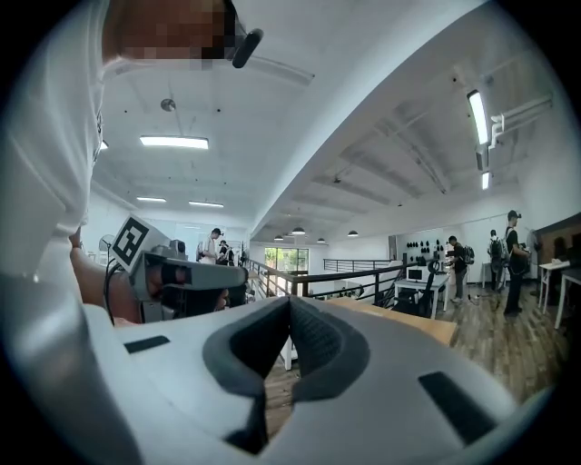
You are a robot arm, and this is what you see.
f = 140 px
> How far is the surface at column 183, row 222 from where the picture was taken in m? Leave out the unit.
4.96
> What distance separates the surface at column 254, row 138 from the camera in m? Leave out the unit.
2.60
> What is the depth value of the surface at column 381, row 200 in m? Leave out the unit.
5.24
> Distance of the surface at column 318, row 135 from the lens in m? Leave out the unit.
1.09
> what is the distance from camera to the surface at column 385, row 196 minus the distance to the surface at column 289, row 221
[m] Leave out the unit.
-2.31
